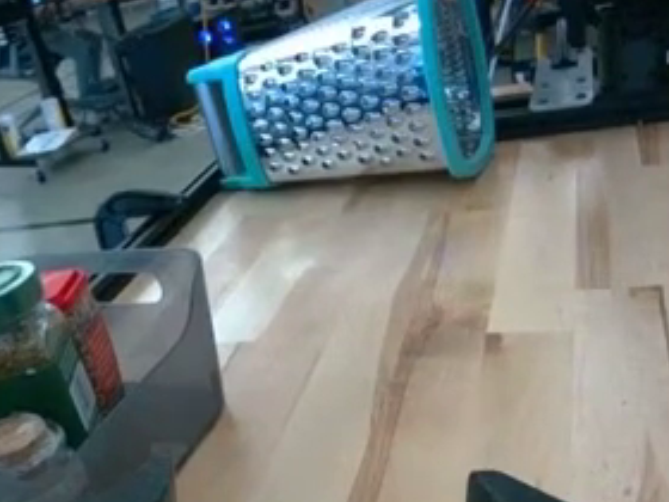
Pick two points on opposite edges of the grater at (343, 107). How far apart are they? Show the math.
Actual span ≈ 23.3 cm
Edge pixels: (216, 152), (483, 59)
Apparent span = sqrt((483 - 216)^2 + (152 - 59)^2) = 283 px
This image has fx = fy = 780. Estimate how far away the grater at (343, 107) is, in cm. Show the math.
Depth = focal length * actual span / apparent span = 780 * 23.3 / 283 = 64.2 cm
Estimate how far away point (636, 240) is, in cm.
46.3
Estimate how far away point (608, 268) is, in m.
0.443
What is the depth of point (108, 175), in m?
4.010
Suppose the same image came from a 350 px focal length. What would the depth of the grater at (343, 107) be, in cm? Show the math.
Depth = focal length * actual span / apparent span = 350 * 23.3 / 283 = 28.8 cm
